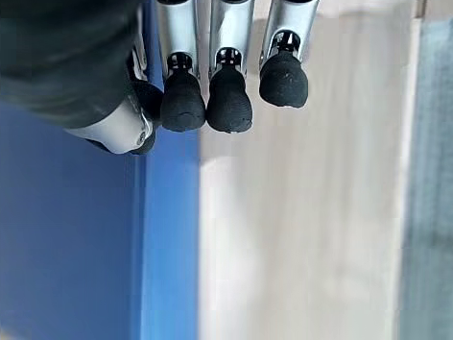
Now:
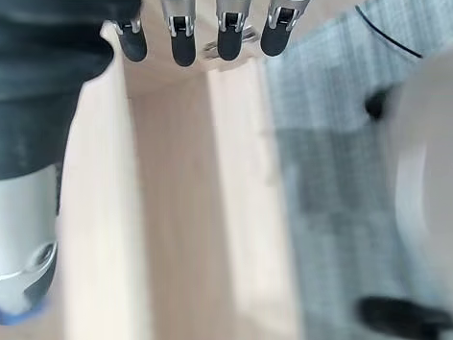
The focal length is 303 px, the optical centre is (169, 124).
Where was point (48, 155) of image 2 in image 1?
on the gripper
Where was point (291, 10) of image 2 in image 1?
on the gripper
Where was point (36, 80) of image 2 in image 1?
on the gripper
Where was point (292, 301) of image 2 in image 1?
out of view
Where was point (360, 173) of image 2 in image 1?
out of view
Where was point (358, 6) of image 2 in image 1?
out of view
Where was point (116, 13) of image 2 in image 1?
on the gripper
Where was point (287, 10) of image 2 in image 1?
on the gripper
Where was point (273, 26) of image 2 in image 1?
on the gripper
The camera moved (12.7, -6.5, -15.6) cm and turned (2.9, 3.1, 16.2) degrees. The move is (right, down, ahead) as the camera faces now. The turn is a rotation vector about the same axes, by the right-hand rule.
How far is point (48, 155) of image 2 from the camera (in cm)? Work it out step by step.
Same point in image 1: it moves with the camera, so can't triangulate
Estimated depth ≈ 9.4 cm
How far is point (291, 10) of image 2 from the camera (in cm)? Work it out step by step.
Same point in image 1: it moves with the camera, so can't triangulate
Estimated depth ≈ 13.8 cm
